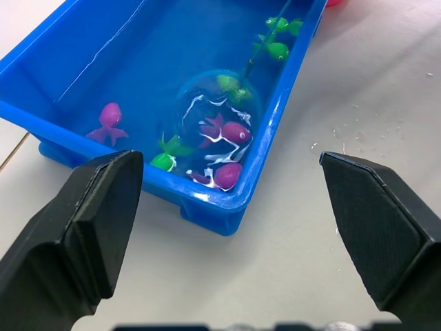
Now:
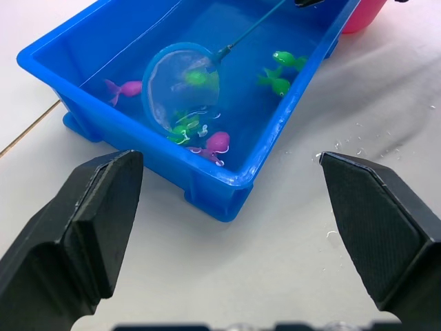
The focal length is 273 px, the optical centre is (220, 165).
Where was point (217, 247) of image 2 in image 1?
[222, 263]
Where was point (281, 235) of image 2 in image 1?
[288, 239]
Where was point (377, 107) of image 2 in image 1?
[372, 84]
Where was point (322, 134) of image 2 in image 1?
[317, 122]
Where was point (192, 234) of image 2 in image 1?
[194, 253]
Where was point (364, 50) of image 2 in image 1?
[351, 22]
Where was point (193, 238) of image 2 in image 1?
[195, 256]
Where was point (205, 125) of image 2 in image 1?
moved
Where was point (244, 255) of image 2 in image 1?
[252, 267]
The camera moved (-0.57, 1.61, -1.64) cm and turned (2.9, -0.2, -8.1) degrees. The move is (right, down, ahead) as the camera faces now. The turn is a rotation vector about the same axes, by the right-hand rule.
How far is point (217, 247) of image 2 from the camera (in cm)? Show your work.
Match in image 1: (222, 263)
Lens distortion: small
Corrected for the turn = (222, 263) rotated by (-2.9, 0.2, 8.1) degrees = (208, 278)
Shift in y = 278 - 247 = 31 px
Pixels from centre = 278 - 165 = 113 px
Depth = (focal length × move down - pixels from centre × move ahead) / shift = (273 × 1.61 - 113 × (-1.64)) / 31 = (439.53 - (-185.32)) / 31 = 624.85 / 31 = 20.2 cm
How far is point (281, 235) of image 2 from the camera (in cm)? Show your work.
Match in image 1: (288, 239)
Lens distortion: small
Corrected for the turn = (288, 239) rotated by (-2.9, 0.2, 8.1) degrees = (278, 263)
Shift in y = 263 - 235 = 28 px
Pixels from centre = 263 - 165 = 98 px
Depth = (focal length × move down - pixels from centre × move ahead) / shift = (273 × 1.61 - 98 × (-1.64)) / 28 = (439.53 - (-160.72)) / 28 = 600.25 / 28 = 21.4 cm
